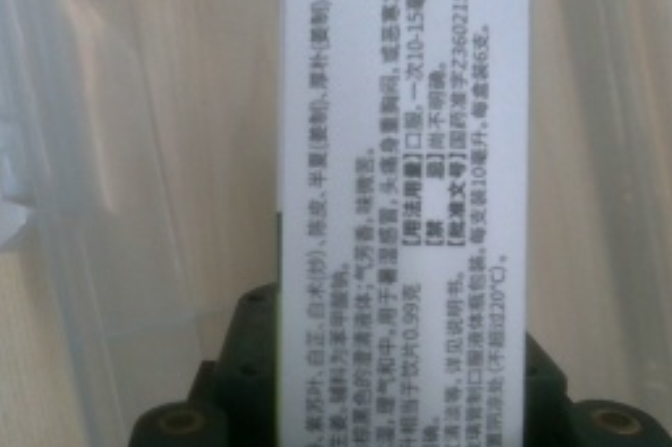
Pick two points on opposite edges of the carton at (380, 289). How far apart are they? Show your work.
Actual size ~ 3.1 cm
Opposite edges: (281, 289), (521, 291)
Size in the image = sqrt((521 - 281)**2 + (291 - 289)**2) = 240 px
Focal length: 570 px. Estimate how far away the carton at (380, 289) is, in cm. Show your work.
Depth = focal length * actual size / size in the image = 570 * 3.1 / 240 = 7.4 cm
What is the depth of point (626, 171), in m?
0.214
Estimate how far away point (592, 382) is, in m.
0.216
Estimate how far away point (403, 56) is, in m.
0.068
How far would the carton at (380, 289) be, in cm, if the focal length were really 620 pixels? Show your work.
Depth = focal length * actual size / size in the image = 620 * 3.1 / 240 = 8.0 cm
